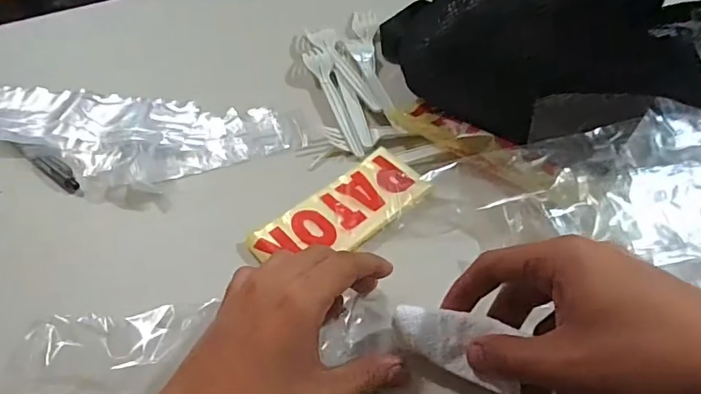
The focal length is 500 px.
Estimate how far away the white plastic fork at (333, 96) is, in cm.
42.9
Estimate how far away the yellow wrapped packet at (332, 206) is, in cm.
34.7
